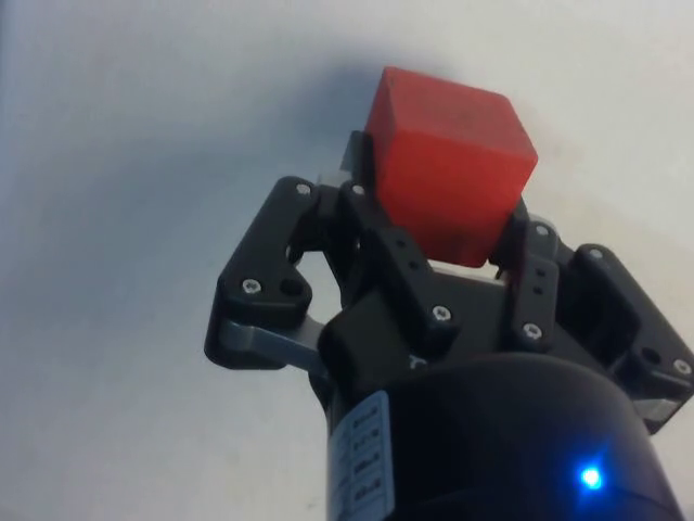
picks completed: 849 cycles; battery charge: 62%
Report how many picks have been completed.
849 pick cycles have been completed.
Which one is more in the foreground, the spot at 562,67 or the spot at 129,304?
The spot at 562,67
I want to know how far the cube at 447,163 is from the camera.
190 millimetres
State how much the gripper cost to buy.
Can't tell from the photo
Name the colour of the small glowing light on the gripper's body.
Bright blue
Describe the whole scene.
A black robotic gripper with jointed fingers is holding a red cube. The background is a plain, pale surface with a soft shadow on it. A glowing light and a printed label can be seen on the gripper's rounded body.
